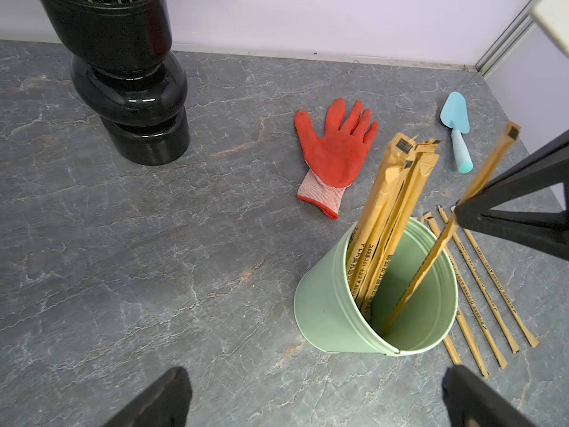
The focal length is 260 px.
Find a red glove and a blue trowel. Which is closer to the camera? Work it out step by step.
Red glove: at (335, 146), depth ≈ 43.1 cm
Blue trowel: at (457, 126), depth ≈ 55.2 cm
Comparison: 43.1 < 55.2
Answer: red glove
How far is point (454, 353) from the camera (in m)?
0.37
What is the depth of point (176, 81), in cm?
28.0
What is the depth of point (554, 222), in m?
0.15
